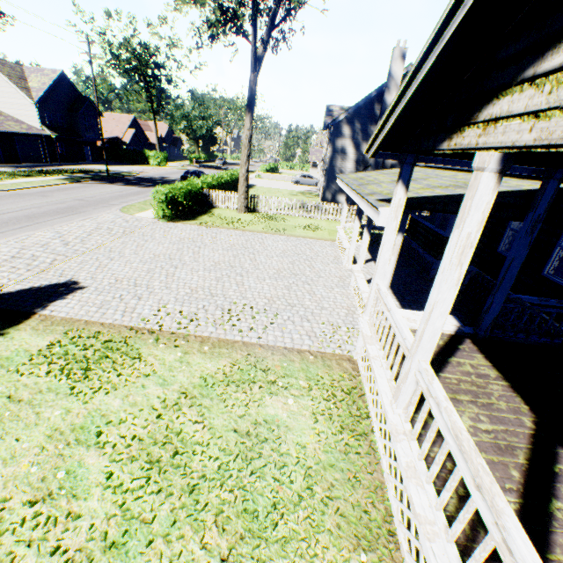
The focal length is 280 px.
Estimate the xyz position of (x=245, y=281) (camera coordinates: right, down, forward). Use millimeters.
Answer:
(-1279, -16, 10109)

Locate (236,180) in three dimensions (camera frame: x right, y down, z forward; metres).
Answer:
(-4.83, -10.73, 30.00)

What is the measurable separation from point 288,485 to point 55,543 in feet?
9.18

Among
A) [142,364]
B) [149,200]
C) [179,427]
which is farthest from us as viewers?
[149,200]

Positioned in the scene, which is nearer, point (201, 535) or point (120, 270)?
point (201, 535)

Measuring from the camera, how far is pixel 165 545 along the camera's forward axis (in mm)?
3312

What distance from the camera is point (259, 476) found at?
160 inches

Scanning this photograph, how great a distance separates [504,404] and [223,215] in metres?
17.7

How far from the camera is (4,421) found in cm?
450

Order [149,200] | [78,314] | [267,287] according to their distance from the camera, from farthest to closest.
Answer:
[149,200] → [267,287] → [78,314]

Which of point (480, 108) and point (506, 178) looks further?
point (506, 178)

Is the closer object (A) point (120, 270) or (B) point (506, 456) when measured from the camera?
(B) point (506, 456)

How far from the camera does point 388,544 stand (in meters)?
3.52

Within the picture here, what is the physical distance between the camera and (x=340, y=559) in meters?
3.35

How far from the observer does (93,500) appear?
3648 mm

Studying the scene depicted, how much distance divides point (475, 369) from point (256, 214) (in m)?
17.5

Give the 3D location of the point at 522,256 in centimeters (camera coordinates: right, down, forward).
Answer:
(463, -48, 542)

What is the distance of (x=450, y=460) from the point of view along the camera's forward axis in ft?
11.7

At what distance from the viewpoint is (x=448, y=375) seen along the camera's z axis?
502 cm

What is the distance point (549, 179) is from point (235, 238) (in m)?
12.0

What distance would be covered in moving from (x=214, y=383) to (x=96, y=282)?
235 inches

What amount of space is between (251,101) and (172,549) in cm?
2027

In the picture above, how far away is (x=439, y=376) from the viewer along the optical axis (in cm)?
495
